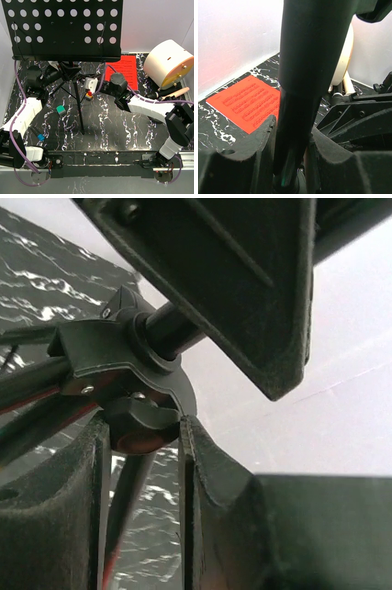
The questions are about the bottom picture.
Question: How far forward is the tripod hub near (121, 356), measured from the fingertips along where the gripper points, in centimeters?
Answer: 1.0 cm.

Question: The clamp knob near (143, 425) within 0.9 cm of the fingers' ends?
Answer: No.

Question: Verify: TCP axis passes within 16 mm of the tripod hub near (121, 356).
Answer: No.

